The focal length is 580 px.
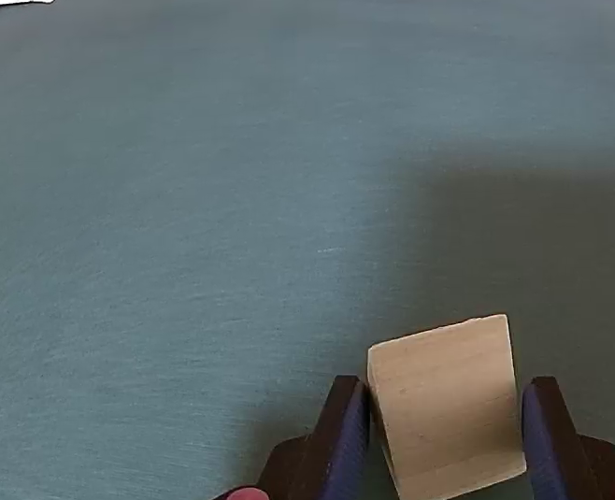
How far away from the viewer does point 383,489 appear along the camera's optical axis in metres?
0.128

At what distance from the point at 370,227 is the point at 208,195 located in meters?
0.058

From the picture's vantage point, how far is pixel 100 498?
0.130 meters

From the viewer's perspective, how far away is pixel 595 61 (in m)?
0.251

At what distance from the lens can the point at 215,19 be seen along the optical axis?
0.289 m

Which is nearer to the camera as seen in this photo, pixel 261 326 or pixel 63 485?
pixel 63 485

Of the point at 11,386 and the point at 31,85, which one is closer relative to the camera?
the point at 11,386

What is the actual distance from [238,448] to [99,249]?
86 millimetres

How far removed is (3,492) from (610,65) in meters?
0.306

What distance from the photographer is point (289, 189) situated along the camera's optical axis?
0.199 m

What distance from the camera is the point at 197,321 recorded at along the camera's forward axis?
16.5 centimetres

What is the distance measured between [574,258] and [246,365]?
10.8 centimetres

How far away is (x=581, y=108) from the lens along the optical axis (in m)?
0.225

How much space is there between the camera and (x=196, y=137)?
0.222 m

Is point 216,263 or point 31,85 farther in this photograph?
point 31,85

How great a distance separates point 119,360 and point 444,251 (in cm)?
10.4

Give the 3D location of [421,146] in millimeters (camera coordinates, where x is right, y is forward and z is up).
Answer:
(42, 212, 39)

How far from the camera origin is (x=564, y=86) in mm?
236

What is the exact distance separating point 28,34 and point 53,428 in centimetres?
25.5

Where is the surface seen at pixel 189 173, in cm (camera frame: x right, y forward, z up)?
(-4.4, 20.9, 2.7)

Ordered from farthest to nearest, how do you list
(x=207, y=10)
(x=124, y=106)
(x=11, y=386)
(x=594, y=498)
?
(x=207, y=10) > (x=124, y=106) > (x=11, y=386) > (x=594, y=498)

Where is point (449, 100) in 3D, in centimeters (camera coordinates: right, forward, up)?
(5.8, 23.0, 6.3)

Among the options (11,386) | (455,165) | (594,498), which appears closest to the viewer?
(594,498)
